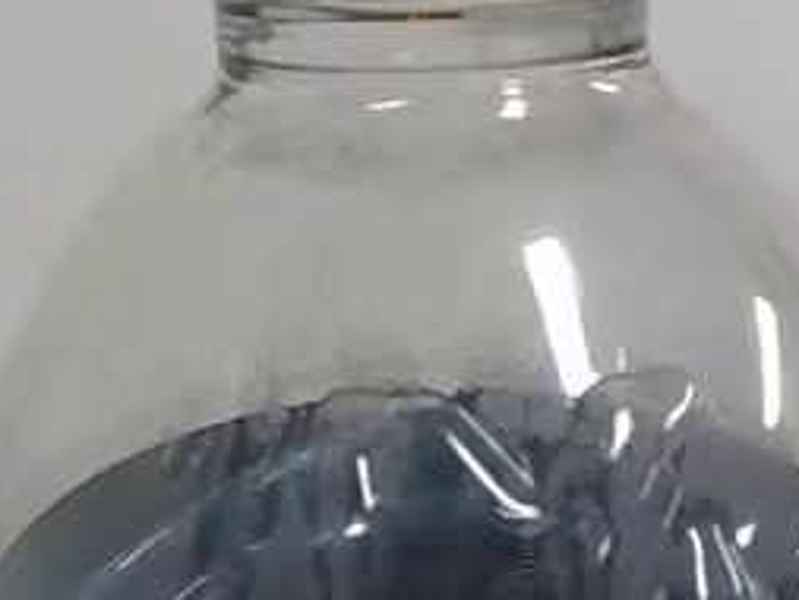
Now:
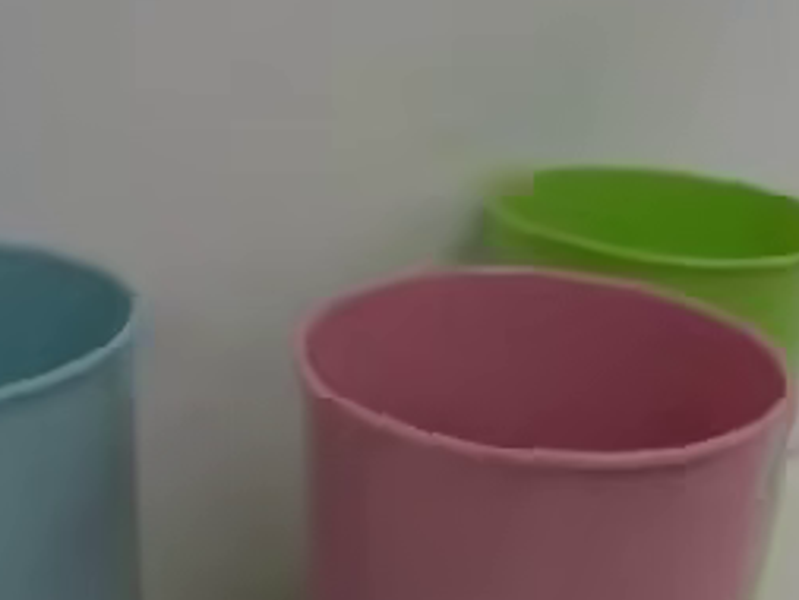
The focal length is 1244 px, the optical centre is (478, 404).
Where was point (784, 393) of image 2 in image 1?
out of view
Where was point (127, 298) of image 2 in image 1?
out of view
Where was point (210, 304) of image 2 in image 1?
out of view
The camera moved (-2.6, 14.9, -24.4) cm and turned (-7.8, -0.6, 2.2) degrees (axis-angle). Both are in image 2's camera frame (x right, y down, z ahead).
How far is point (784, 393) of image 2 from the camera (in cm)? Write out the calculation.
Same point in image 1: out of view, so can't triangulate
Depth ≈ 38.8 cm
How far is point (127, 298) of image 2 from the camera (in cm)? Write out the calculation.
Same point in image 1: out of view, so can't triangulate
Depth ≈ 42.5 cm
